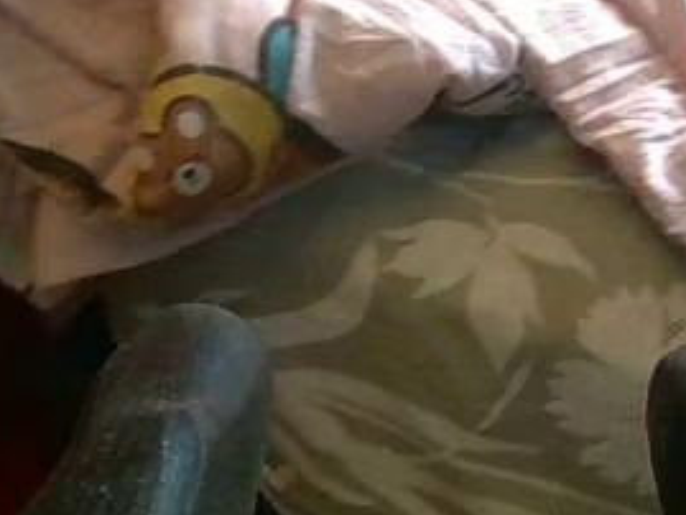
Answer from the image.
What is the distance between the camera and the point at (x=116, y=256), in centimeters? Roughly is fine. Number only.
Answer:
44
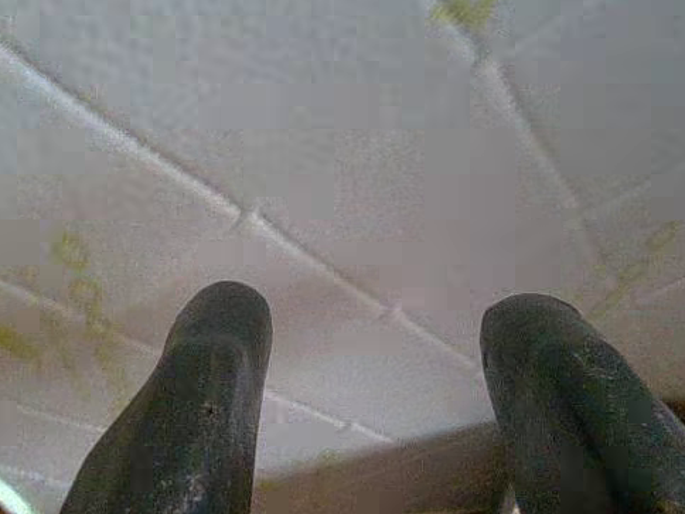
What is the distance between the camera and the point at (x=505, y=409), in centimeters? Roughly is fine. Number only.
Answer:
9
